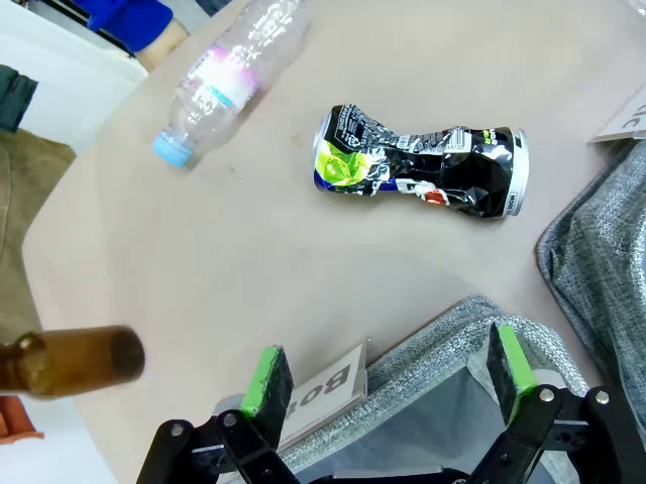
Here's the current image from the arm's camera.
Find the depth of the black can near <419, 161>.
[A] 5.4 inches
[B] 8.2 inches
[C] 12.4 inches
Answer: B
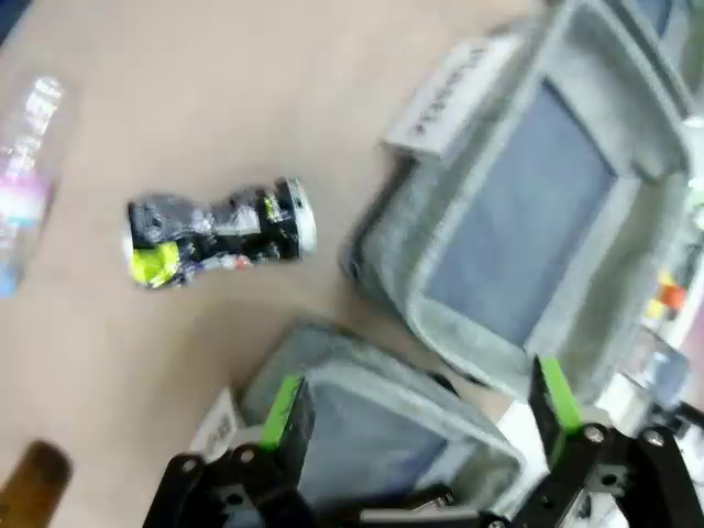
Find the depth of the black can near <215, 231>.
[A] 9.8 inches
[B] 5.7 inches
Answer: A
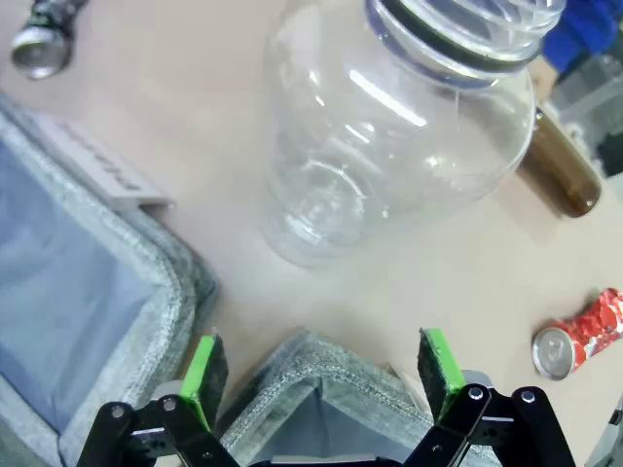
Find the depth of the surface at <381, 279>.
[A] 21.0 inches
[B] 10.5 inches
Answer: B
